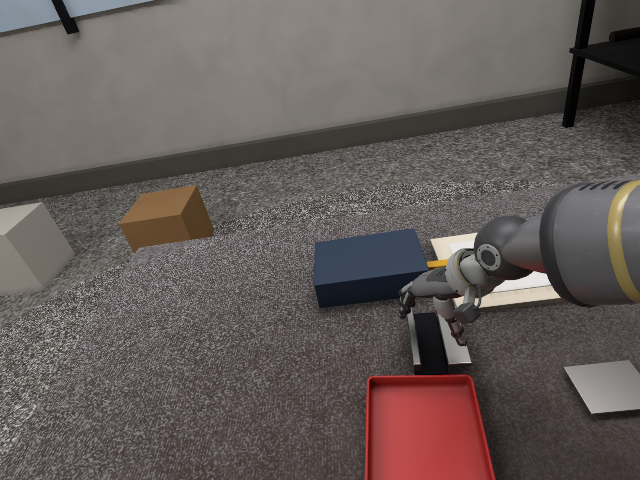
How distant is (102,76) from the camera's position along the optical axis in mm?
3352

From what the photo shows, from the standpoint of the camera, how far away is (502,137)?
3.211 m

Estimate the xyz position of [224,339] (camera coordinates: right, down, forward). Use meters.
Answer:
(-0.178, 0.185, 0.761)

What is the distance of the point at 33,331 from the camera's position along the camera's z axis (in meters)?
2.217

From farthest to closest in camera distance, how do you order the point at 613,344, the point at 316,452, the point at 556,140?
the point at 556,140, the point at 613,344, the point at 316,452

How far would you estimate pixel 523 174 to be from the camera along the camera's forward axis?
2687 millimetres

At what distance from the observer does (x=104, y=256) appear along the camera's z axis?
2755 mm

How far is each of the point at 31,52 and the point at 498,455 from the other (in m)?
4.115

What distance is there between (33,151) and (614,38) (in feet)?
15.557

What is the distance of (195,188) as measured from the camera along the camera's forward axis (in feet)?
8.405

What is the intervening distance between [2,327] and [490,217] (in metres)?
2.619

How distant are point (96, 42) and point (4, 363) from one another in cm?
246.7

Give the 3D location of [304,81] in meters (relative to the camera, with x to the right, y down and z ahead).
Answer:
(-0.128, -1.307, 3.373)

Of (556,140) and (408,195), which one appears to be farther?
(556,140)

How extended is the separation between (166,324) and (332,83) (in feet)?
9.762

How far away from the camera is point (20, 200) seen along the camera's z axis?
12.745 ft

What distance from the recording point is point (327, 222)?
1.039 m

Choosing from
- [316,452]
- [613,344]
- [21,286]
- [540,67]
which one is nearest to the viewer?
[316,452]

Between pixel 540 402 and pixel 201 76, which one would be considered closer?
pixel 540 402

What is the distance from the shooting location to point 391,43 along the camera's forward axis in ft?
10.539

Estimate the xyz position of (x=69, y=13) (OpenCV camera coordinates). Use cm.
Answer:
(-187.6, -169.6, 306.4)

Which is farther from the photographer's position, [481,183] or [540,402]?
[481,183]

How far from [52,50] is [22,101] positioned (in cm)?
56.3
